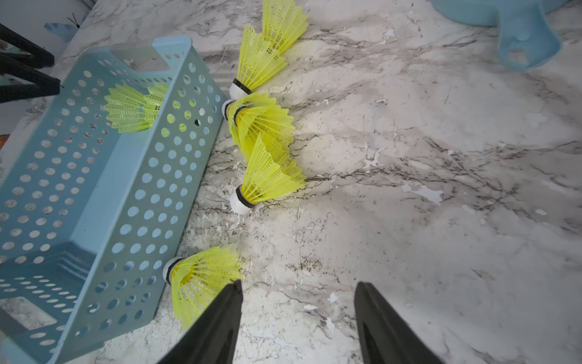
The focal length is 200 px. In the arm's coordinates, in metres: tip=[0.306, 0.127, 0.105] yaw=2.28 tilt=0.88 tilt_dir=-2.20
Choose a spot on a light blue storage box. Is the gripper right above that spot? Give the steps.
Light blue storage box: pixel (98, 190)
Spot straight below the gripper: (322, 283)
Gap right in the picture ≈ -0.327 m
Gap up in the picture ≈ 0.109 m
Picture right, in the arm's axes = (cos(yaw), sin(yaw)) = (cos(2.28), sin(2.28)) = (-0.651, 0.759)
Picture up, in the arm's axes = (-sin(yaw), cos(yaw)) = (-0.759, -0.651)
Move = gap right · picture right + gap up · picture up = -0.327 · (-0.651, 0.759) + 0.109 · (-0.759, -0.651) = (0.130, -0.319) m
Target = tip + move = (0.306, 0.127) + (0.130, -0.319) = (0.436, -0.192) m
Length of the move = √(0.130² + (-0.319)²) = 0.344 m
Lined up (within 0.02 m)? 0.344 ≥ 0.02, so no
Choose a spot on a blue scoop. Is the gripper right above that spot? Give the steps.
Blue scoop: pixel (530, 43)
Spot straight below the gripper: (322, 283)
Gap right in the picture ≈ 0.187 m
Gap up in the picture ≈ 0.175 m
Picture right, in the arm's axes = (cos(yaw), sin(yaw)) = (cos(2.28), sin(2.28)) = (-0.651, 0.759)
Picture up, in the arm's axes = (-sin(yaw), cos(yaw)) = (-0.759, -0.651)
Move = gap right · picture right + gap up · picture up = 0.187 · (-0.651, 0.759) + 0.175 · (-0.759, -0.651) = (-0.255, 0.028) m
Target = tip + move = (0.306, 0.127) + (-0.255, 0.028) = (0.051, 0.155) m
Length of the move = √((-0.255)² + 0.028²) = 0.257 m
Lined up (within 0.02 m)? 0.257 ≥ 0.02, so no
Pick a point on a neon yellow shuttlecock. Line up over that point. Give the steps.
Neon yellow shuttlecock: pixel (199, 276)
Spot straight below the gripper: (322, 283)
Gap right in the picture ≈ -0.113 m
Gap up in the picture ≈ 0.005 m
Picture right, in the arm's axes = (cos(yaw), sin(yaw)) = (cos(2.28), sin(2.28)) = (-0.651, 0.759)
Picture up, in the arm's axes = (-sin(yaw), cos(yaw)) = (-0.759, -0.651)
Move = gap right · picture right + gap up · picture up = -0.113 · (-0.651, 0.759) + 0.005 · (-0.759, -0.651) = (0.070, -0.089) m
Target = tip + move = (0.306, 0.127) + (0.070, -0.089) = (0.376, 0.038) m
Length of the move = √(0.070² + (-0.089)²) = 0.113 m
Lined up before moving (within 0.02 m)? 0.113 ≥ 0.02, so no
